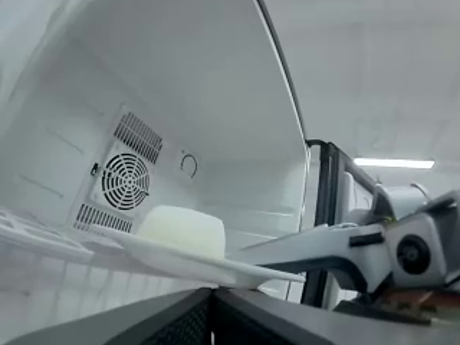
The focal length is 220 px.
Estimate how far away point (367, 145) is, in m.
3.255
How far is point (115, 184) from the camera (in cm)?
28.4
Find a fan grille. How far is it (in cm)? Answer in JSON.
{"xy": [125, 176], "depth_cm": 29.6}
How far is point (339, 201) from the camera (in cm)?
32.4
